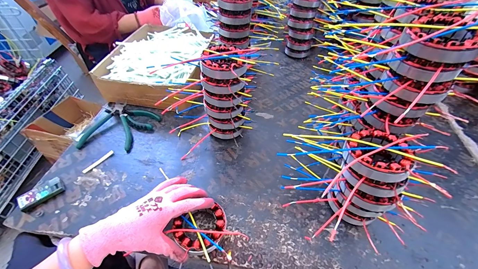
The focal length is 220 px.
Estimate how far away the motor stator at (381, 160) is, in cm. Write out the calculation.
Opposite edges: (343, 159), (412, 159)
Physical size across the view ≈ 9.7 cm
Apparent size = 412 - 343 = 69 px
Distance = focal length × physical size / apparent size = 220 × 9.7 / 69 = 30.9 cm
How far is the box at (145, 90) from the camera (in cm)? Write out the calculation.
Opposite edges: (96, 87), (168, 28)
Physical size across the view ≈ 27.7 cm
Apparent size = √((168 - 96)² + (87 - 28)²) = 93 px
Distance = focal length × physical size / apparent size = 220 × 27.7 / 93 = 65.5 cm
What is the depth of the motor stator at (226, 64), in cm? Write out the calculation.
Opposite edges: (200, 66), (246, 66)
Physical size across the view ≈ 8.7 cm
Apparent size = 246 - 200 = 46 px
Distance = focal length × physical size / apparent size = 220 × 8.7 / 46 = 41.6 cm
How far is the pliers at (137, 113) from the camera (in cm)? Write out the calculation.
Opposite edges: (107, 104), (160, 121)
Physical size across the view ≈ 14.1 cm
Apparent size = √((160 - 107)² + (121 - 104)²) = 56 px
Distance = focal length × physical size / apparent size = 220 × 14.1 / 56 = 55.4 cm
